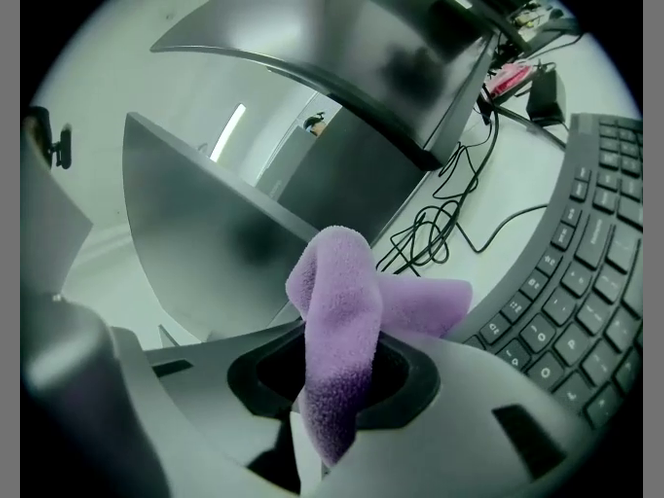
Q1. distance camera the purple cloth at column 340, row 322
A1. 7.3 centimetres

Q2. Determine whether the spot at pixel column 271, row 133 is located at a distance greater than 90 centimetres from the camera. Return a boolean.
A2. True

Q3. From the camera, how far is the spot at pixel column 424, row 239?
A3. 20.3 centimetres

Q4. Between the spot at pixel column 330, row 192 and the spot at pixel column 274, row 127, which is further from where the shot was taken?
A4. The spot at pixel column 274, row 127

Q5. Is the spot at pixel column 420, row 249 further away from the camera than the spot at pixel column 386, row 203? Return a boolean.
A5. False

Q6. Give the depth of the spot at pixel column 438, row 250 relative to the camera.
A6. 16.2 centimetres

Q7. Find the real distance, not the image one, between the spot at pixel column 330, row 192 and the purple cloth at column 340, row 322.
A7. 28.6 centimetres

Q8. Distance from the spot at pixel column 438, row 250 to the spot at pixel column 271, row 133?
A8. 319.9 centimetres

